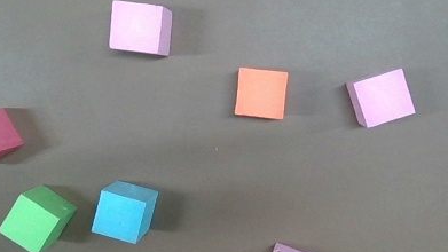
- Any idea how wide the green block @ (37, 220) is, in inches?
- around 2.8 in
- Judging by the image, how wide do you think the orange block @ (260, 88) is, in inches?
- around 2.4 in
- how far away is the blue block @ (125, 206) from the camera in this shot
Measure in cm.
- around 57.1 cm
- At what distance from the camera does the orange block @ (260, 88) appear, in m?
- around 0.554 m
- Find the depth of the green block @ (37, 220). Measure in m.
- around 0.578 m
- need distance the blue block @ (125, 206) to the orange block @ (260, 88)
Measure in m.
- around 0.232 m
